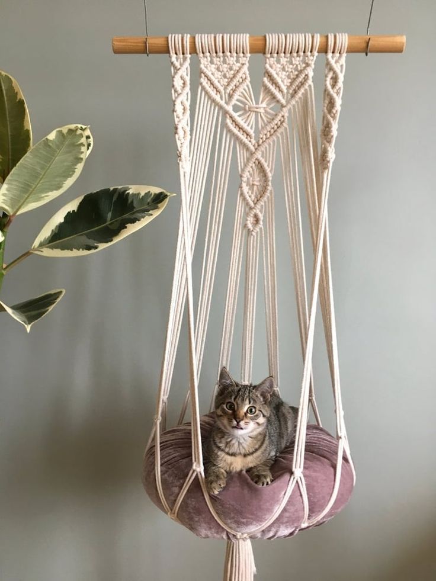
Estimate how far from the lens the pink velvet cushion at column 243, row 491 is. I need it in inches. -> 51.9
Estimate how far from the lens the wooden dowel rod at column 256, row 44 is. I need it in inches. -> 55.6
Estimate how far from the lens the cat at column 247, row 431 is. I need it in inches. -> 55.3
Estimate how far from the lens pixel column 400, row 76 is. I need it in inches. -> 69.5
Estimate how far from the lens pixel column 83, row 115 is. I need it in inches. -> 70.7
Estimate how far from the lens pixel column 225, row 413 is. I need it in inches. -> 55.9
